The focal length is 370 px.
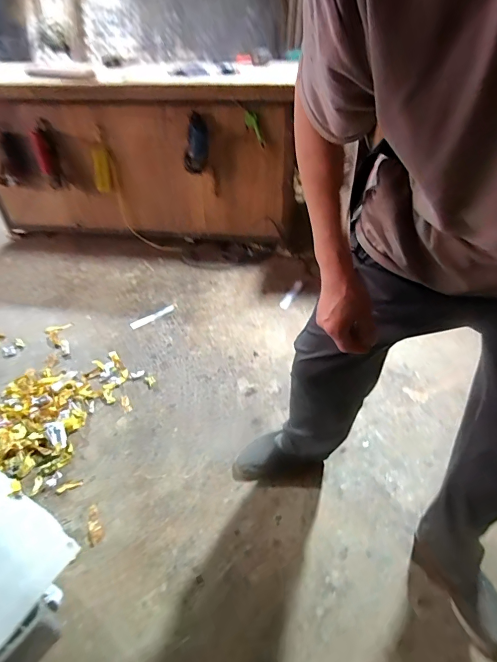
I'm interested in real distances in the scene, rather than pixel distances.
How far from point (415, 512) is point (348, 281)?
2.703ft

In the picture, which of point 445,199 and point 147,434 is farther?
point 147,434

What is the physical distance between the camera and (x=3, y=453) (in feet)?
3.756

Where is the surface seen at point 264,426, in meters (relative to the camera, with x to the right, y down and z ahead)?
(0.053, 0.315, 1.225)

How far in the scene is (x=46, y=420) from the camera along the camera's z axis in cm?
121.6

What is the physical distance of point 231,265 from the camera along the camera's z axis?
206.0cm

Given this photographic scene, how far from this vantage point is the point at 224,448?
1.159 meters

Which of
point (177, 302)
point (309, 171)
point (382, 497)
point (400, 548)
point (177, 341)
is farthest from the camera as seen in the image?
point (177, 302)

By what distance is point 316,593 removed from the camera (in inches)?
34.02

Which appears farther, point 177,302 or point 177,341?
point 177,302

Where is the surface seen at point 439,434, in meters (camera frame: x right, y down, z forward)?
(0.616, 0.335, 1.197)

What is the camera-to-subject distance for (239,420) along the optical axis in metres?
1.235

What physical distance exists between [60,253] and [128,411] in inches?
56.77

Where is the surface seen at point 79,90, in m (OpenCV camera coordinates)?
(-0.805, -1.151, 1.773)

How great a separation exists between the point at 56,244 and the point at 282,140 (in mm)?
1563

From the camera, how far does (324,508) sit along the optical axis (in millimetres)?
1017

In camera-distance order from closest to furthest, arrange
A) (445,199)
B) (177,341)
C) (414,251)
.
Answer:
(445,199) < (414,251) < (177,341)

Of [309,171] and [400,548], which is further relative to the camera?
[400,548]

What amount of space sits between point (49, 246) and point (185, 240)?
915mm

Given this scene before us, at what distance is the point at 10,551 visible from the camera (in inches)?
31.59

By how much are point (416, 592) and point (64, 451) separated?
40.85 inches

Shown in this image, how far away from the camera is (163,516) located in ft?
3.329

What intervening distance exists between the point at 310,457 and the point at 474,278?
0.734 metres
